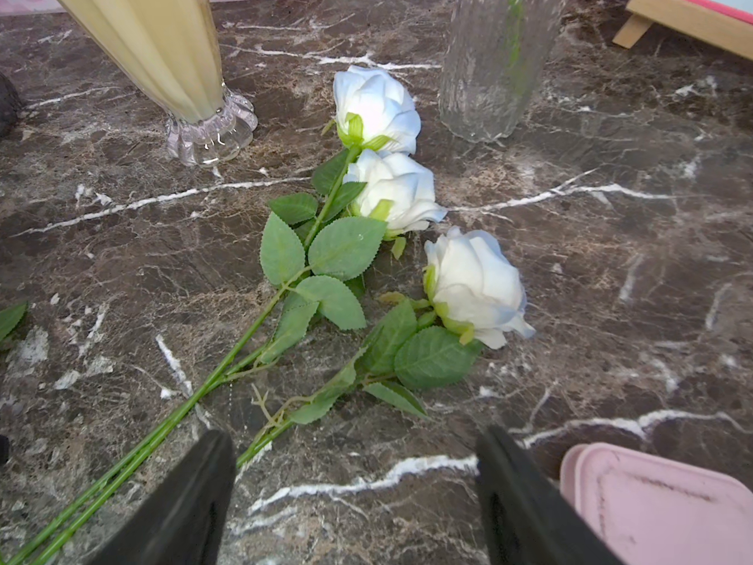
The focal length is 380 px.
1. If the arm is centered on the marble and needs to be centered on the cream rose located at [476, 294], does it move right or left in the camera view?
Left
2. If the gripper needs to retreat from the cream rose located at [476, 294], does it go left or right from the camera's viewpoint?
Left
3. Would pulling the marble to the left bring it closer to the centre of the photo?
Yes
